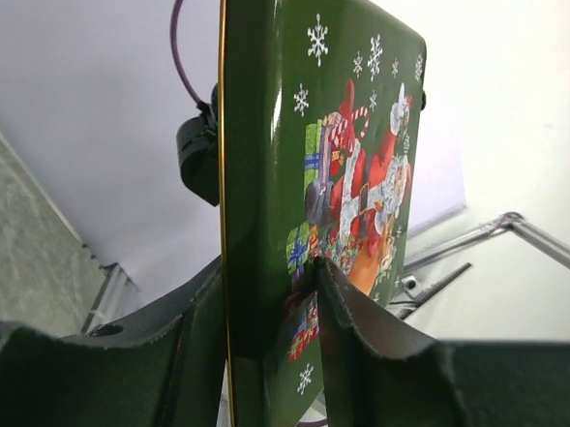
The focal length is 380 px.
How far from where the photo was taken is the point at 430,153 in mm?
938

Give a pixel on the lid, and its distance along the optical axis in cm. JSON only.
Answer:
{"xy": [342, 128], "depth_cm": 14.3}

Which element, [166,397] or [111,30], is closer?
[166,397]

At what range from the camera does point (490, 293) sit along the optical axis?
1.12m

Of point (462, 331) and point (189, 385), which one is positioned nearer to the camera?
point (189, 385)

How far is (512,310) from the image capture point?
3.837 feet

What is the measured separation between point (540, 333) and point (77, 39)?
1.51m

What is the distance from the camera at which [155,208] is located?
81.9 cm

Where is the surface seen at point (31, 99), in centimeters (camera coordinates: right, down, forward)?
(-46.2, -20.8, 69.3)

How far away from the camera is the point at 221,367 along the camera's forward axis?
117 millimetres

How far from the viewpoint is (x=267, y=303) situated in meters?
0.12

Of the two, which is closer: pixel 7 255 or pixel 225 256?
pixel 225 256

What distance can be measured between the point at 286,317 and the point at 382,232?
0.345ft

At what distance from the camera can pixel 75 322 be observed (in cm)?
64.0

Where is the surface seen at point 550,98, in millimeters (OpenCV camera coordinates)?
(665, -289, 929)

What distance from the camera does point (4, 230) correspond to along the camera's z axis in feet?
1.87

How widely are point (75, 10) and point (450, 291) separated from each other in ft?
3.65
